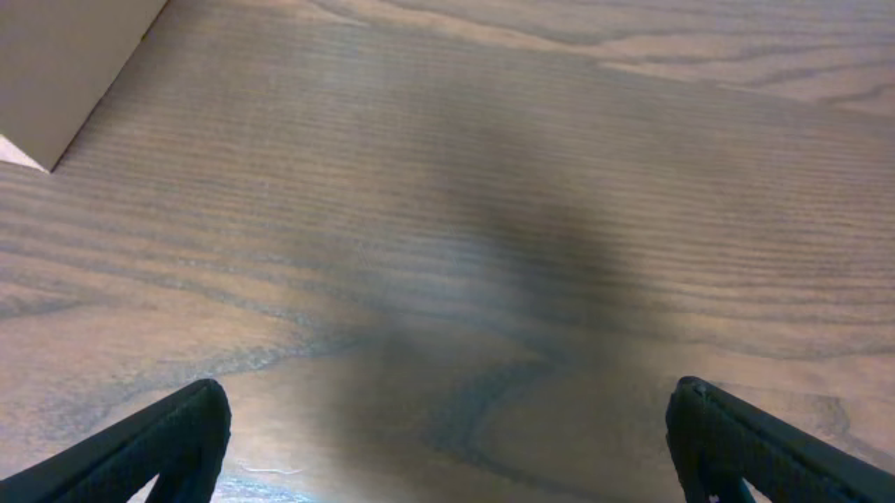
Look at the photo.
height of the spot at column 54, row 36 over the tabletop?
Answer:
3.6 cm
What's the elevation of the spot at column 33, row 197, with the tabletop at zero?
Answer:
0.0 cm
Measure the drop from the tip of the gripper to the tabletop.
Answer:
9.3 cm
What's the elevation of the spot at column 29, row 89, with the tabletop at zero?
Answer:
3.1 cm
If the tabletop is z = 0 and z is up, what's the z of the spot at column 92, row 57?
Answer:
1.7 cm
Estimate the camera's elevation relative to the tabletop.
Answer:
19.3 cm
